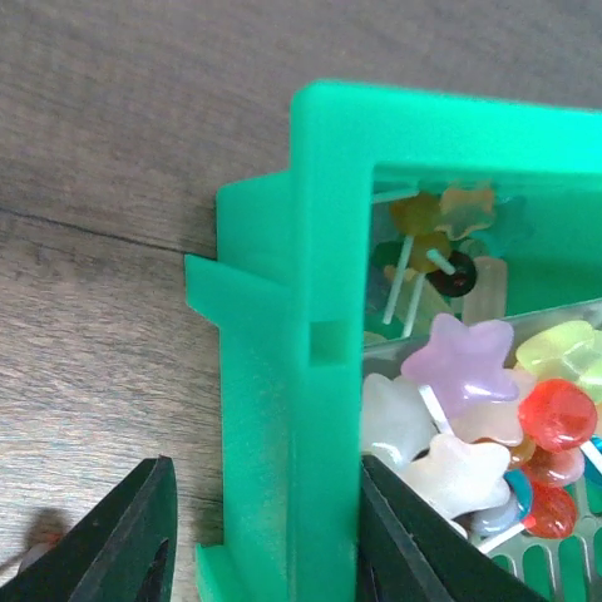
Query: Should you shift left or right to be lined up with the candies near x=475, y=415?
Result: right
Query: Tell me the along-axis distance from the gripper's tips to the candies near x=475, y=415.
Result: around 0.8 cm
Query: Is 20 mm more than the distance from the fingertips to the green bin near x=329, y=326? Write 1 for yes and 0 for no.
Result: 0
